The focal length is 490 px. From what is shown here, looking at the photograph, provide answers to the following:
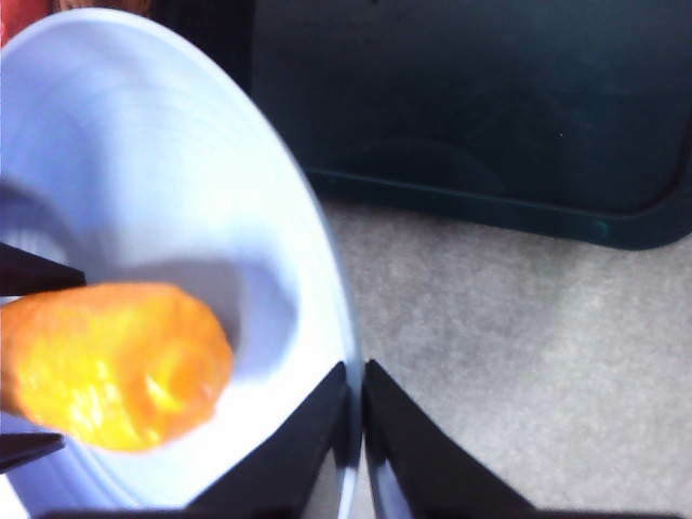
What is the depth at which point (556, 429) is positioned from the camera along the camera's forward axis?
17.9 cm

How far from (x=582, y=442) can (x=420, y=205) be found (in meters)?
0.105

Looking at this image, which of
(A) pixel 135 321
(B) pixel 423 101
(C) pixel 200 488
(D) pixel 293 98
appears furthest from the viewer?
(D) pixel 293 98

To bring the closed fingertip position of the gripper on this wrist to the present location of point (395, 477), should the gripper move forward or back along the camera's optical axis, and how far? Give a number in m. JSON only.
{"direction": "back", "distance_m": 0.046}

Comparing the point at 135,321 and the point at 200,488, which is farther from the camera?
the point at 200,488

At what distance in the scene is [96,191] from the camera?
171 millimetres

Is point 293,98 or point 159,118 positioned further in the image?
point 293,98

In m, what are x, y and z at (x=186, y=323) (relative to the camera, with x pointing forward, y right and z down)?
(0.142, -0.049, 0.019)

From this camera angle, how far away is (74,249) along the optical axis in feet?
0.591

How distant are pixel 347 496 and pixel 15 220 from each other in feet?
0.518

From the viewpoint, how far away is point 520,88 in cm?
17.7

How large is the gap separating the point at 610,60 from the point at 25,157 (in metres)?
0.202

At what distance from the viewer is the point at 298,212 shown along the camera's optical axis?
13.6 centimetres

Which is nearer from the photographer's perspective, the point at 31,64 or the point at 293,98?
the point at 31,64

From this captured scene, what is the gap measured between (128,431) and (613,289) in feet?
0.513

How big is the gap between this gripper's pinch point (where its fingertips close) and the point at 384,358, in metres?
0.093

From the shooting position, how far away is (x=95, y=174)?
169 mm

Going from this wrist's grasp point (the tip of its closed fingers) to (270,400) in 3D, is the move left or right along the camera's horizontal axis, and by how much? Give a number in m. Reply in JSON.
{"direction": "left", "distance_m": 0.026}

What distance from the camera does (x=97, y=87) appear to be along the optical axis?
151 millimetres

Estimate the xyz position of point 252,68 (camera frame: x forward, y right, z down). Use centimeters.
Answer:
(24.0, -5.0, -9.3)

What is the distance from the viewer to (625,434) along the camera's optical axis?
0.168 metres

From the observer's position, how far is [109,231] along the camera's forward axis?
0.173 metres

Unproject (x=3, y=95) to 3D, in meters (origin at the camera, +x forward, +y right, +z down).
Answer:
(0.155, -0.112, -0.052)

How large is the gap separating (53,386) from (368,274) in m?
0.123

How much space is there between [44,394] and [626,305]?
0.183 m

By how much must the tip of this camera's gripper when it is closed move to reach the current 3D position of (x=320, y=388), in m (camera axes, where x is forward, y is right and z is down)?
(-0.020, -0.008, -0.002)

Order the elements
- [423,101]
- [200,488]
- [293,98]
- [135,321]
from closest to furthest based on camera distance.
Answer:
[135,321] < [200,488] < [423,101] < [293,98]
